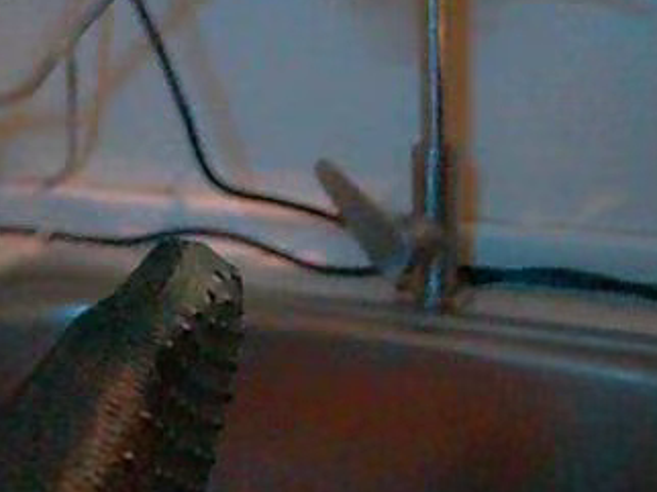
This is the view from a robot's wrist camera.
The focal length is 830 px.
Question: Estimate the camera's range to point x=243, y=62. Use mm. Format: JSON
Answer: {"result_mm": 493}

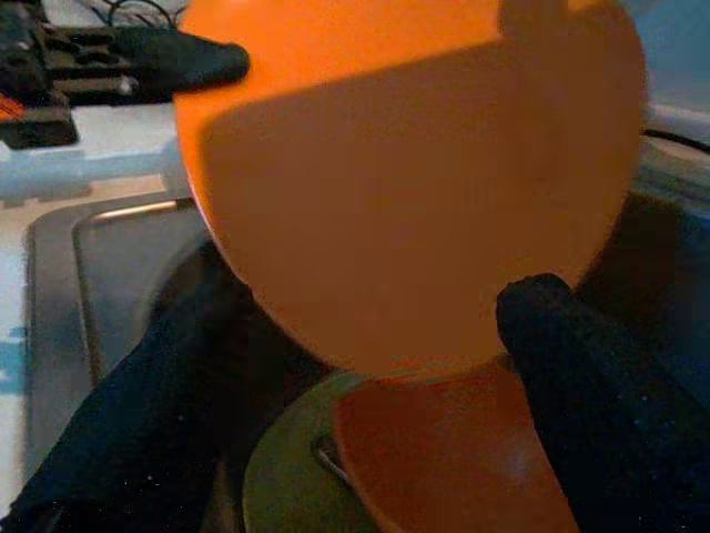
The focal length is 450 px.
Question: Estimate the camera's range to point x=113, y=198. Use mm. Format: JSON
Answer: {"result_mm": 281}

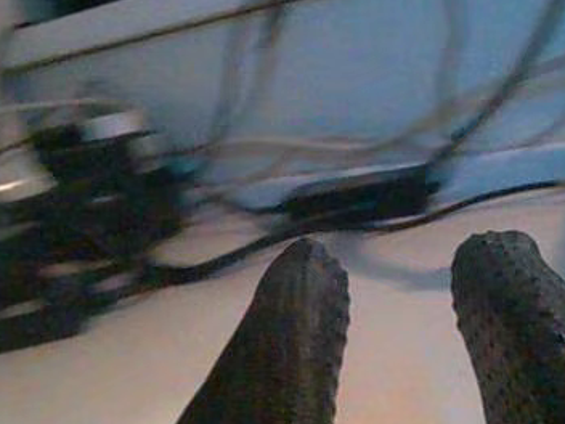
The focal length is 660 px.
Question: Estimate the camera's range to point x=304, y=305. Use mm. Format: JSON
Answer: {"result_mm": 84}

